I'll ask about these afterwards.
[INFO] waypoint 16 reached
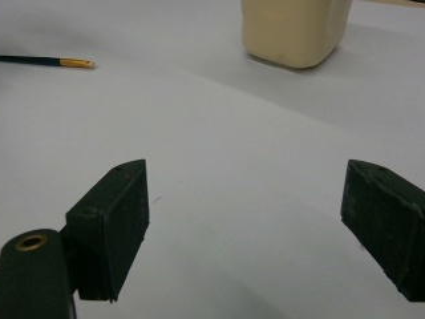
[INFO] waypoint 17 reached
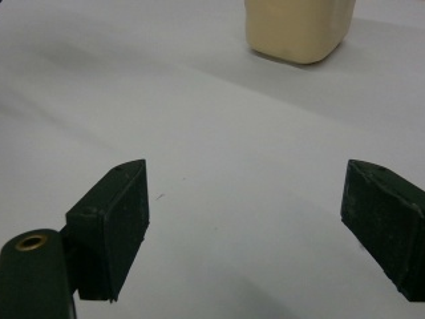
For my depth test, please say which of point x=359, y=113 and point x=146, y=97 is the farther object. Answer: point x=146, y=97
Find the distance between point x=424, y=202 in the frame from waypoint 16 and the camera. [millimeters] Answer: 68
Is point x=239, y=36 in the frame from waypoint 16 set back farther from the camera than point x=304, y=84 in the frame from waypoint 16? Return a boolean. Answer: true
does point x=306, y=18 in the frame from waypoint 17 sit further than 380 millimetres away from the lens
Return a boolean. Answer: false
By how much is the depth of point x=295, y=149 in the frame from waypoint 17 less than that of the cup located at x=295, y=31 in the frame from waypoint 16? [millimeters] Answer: 41
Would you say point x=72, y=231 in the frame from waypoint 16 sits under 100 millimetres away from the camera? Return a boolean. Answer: true
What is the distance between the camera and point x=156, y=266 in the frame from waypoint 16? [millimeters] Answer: 152
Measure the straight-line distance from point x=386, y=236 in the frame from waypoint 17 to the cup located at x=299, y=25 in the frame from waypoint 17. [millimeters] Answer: 206
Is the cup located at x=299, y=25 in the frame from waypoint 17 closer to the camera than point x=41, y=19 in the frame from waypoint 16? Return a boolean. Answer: true
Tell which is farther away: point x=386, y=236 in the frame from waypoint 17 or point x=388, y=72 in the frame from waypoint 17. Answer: point x=388, y=72 in the frame from waypoint 17
